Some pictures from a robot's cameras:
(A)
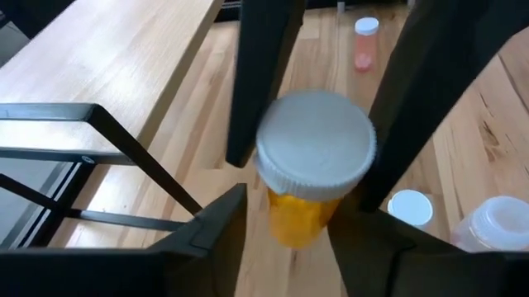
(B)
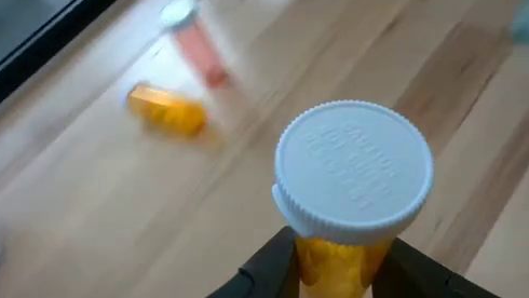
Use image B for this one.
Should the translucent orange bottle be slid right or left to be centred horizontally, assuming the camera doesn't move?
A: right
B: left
A
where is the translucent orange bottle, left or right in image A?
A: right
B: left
A
